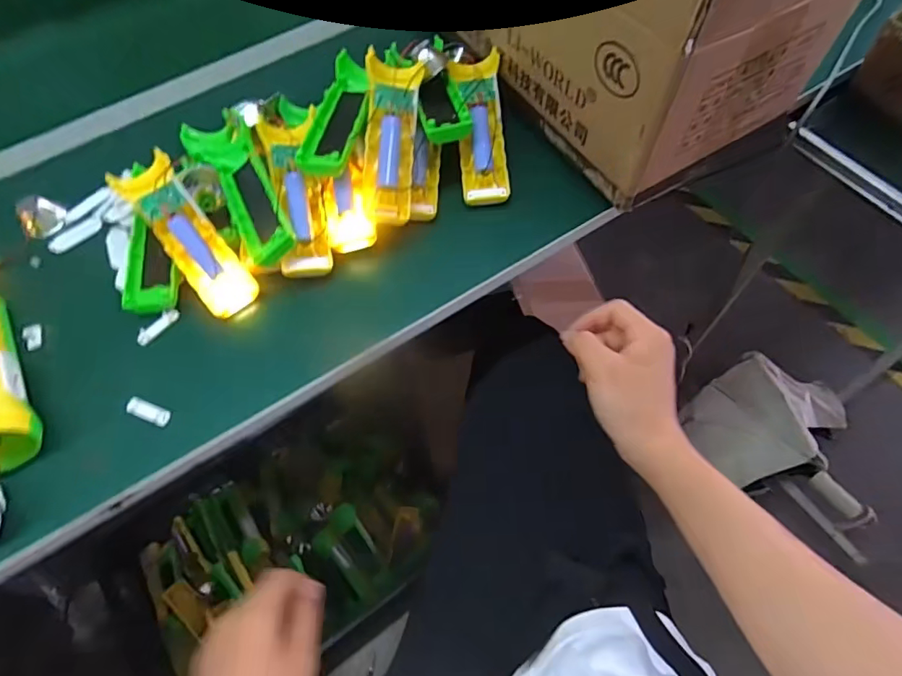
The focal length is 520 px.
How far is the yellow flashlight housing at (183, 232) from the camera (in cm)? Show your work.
Endpoints: (140, 173), (248, 307)
Actual size ≈ 14.8 cm
Size in the image = √((248 - 140)² + (307 - 173)²) = 172 px
Distance from the camera = focal length × actual size / size in the image = 520 × 14.8 / 172 = 44.7 cm
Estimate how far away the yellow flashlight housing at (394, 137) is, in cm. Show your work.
Endpoints: (394, 65), (394, 226)
Actual size ≈ 14.0 cm
Size in the image = 226 - 65 = 161 px
Distance from the camera = focal length × actual size / size in the image = 520 × 14.0 / 161 = 45.2 cm
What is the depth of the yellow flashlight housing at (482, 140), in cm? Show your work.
Endpoints: (473, 63), (485, 206)
Actual size ≈ 13.6 cm
Size in the image = √((485 - 473)² + (206 - 63)²) = 144 px
Distance from the camera = focal length × actual size / size in the image = 520 × 13.6 / 144 = 49.1 cm
